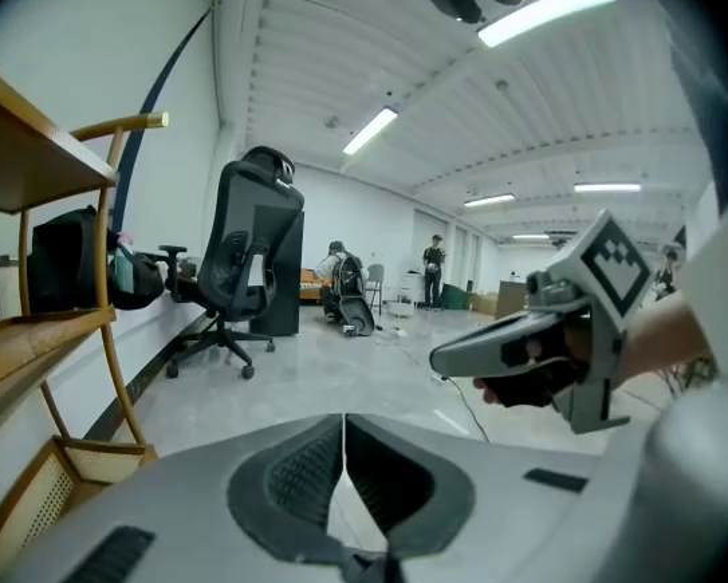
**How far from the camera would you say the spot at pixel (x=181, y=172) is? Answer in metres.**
Measured from the camera, the spot at pixel (x=181, y=172) is 1.21 metres away.

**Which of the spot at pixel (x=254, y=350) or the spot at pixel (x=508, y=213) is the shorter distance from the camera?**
Checking the spot at pixel (x=254, y=350) against the spot at pixel (x=508, y=213), the one with less depth is the spot at pixel (x=254, y=350).

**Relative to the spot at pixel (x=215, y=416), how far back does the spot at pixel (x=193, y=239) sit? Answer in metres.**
Relative to the spot at pixel (x=215, y=416), the spot at pixel (x=193, y=239) is further back by 1.23 metres.

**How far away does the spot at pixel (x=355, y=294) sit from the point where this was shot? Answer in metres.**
The spot at pixel (x=355, y=294) appears at a camera distance of 2.12 metres.

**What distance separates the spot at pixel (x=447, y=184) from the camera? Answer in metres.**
The z-distance from the camera to the spot at pixel (x=447, y=184) is 4.08 metres.

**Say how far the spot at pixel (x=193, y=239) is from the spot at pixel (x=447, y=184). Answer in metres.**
The estimated distance from the spot at pixel (x=447, y=184) to the spot at pixel (x=193, y=239) is 4.68 metres.

